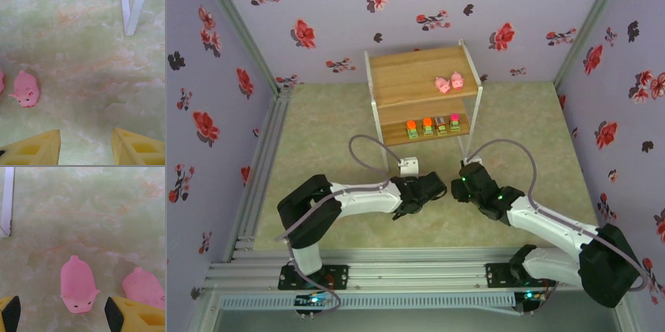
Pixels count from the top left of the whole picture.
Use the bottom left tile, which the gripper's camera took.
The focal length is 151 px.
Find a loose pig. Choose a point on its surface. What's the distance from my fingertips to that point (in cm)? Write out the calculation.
Where the fingertips would meet: pixel (63, 294), depth ~ 9.5 cm
Loose pig: pixel (76, 284), depth ~ 12.5 cm
Forward = object depth - fingertip depth = 12.5 - 9.5 = 3.0 cm
Right of the fingertips ~ 1.2 cm
Down from the fingertips ~ 0.1 cm
Straight-line distance = sqrt(forward**2 + right**2 + down**2) = sqrt(3.0**2 + 1.2**2 + 0.1**2) = 3.2 cm
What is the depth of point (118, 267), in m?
0.154
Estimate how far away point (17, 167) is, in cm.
20.2
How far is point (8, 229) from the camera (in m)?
0.168
